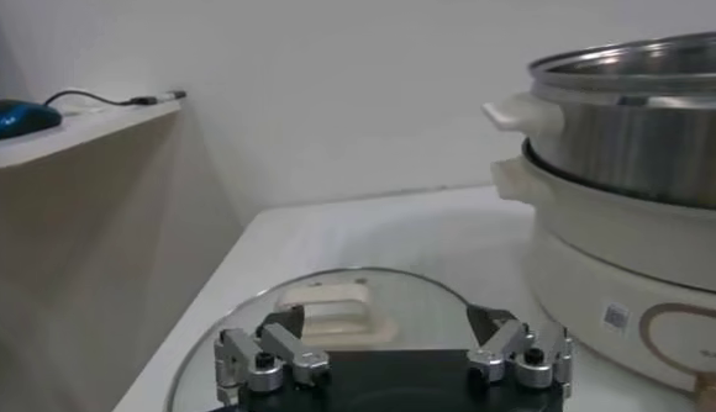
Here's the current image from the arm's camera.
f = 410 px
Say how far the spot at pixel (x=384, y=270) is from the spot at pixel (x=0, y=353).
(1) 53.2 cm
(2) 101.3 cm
2
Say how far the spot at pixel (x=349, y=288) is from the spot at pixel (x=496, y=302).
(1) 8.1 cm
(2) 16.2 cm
2
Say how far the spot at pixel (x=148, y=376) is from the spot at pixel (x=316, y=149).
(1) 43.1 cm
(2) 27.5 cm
1
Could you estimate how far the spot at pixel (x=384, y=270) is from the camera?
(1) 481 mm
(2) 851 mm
1
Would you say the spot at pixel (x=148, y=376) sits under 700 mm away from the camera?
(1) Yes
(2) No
1
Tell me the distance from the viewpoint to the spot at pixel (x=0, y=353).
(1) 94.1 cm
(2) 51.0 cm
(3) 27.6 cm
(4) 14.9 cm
1
